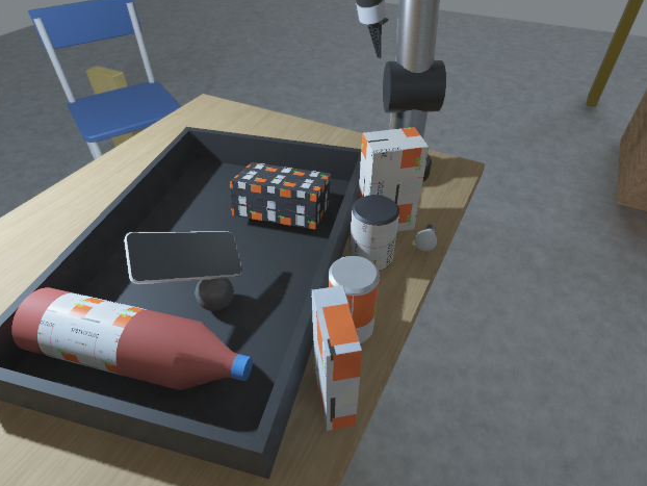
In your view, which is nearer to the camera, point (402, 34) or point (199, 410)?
point (199, 410)

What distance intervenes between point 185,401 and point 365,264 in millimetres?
293

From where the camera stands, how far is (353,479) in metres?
1.26

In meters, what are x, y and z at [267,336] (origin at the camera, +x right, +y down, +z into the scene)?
(-0.081, 0.136, 0.632)

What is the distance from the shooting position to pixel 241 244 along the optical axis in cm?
77.5

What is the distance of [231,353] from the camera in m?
0.55

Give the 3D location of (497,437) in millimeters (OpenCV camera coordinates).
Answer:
(538, 601, 1345)

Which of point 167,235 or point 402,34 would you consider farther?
point 402,34

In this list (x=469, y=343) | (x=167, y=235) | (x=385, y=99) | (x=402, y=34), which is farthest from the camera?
(x=469, y=343)

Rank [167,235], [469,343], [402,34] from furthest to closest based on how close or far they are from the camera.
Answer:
[469,343] > [402,34] > [167,235]

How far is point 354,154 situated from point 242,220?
25.5 cm

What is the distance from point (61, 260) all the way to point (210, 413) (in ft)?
1.08

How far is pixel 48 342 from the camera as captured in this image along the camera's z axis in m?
0.55

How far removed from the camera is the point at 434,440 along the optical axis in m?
1.34

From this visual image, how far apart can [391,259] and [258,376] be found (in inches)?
11.44

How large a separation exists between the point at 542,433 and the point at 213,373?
1235 millimetres

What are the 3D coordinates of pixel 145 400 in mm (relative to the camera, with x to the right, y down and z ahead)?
(-232, 204, 563)

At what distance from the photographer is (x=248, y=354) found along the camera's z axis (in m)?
0.61

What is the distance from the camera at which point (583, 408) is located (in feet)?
4.63

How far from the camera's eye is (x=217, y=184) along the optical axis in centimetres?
90.6

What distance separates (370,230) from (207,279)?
10.03 inches

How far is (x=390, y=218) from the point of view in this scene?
2.158ft
